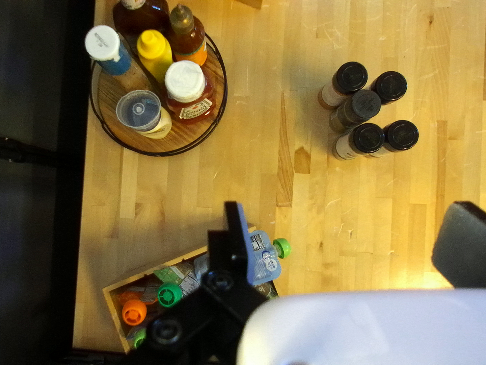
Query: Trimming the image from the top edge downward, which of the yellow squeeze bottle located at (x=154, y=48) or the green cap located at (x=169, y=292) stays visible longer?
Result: The green cap
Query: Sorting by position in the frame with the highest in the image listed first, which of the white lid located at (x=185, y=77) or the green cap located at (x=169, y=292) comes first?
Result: The white lid
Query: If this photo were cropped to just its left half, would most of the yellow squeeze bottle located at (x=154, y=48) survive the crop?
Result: Yes
